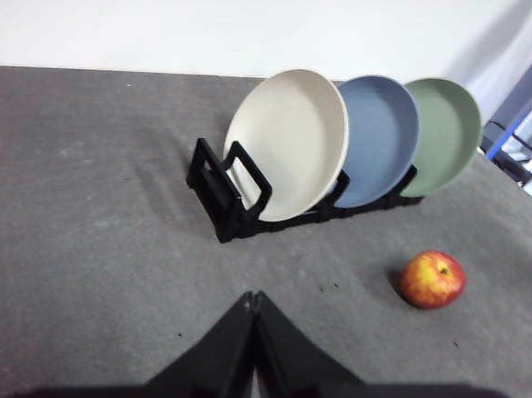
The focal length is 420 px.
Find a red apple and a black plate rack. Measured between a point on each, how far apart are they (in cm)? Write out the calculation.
Red apple: at (433, 278), depth ~ 51.9 cm
Black plate rack: at (228, 196), depth ~ 53.2 cm
Gap across the image ~ 27.3 cm
Depth gap = 53.2 - 51.9 = 1.3 cm
Total distance = sqrt(gap across the image**2 + depth gap**2) = sqrt(27.3**2 + 1.3**2) = 27.3 cm
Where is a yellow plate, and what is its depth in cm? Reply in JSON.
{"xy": [287, 141], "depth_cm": 57.2}
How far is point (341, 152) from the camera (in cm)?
49.0
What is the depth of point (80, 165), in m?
0.56
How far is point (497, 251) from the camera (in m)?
0.71
